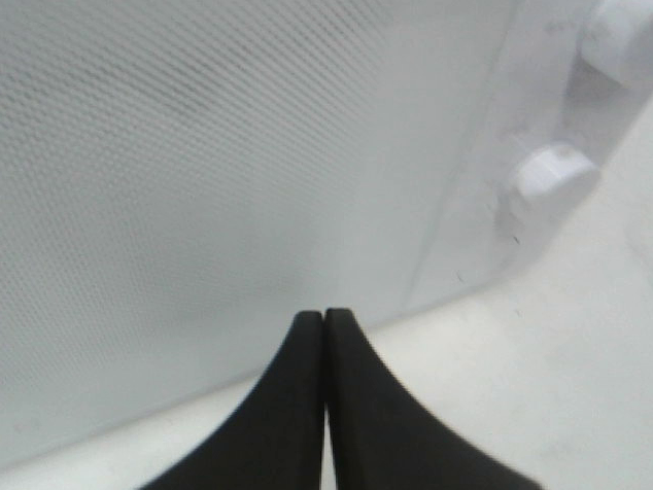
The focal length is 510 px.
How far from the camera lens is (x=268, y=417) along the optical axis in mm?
77

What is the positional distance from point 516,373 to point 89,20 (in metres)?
0.257

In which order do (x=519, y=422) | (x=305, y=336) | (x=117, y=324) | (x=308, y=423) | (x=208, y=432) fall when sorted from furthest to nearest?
1. (x=519, y=422)
2. (x=208, y=432)
3. (x=117, y=324)
4. (x=305, y=336)
5. (x=308, y=423)

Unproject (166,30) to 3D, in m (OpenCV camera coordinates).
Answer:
(-0.036, -0.048, 0.113)

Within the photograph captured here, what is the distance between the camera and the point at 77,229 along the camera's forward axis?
0.464ft

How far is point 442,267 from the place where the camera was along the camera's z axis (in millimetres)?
257

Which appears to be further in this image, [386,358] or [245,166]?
[386,358]

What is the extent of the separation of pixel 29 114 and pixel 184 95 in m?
0.034

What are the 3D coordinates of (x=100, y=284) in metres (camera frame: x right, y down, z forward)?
(-0.070, 0.012, 0.159)

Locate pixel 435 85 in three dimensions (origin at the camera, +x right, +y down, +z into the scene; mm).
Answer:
(35, -51, 161)

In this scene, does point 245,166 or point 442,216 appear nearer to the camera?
point 245,166

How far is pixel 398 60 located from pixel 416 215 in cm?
7.9

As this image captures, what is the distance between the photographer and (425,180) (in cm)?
19.6

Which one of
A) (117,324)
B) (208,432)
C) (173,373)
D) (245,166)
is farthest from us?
(208,432)

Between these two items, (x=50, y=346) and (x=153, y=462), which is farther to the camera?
(x=153, y=462)

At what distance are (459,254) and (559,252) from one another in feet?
0.373

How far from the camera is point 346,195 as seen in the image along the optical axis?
0.182 metres

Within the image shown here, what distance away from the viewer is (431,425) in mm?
74

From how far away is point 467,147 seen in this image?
19.2 cm

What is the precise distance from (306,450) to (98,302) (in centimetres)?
11.9

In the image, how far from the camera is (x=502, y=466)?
0.207 ft

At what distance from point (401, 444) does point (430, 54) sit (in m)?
0.119

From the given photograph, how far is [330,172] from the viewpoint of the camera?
0.556 ft
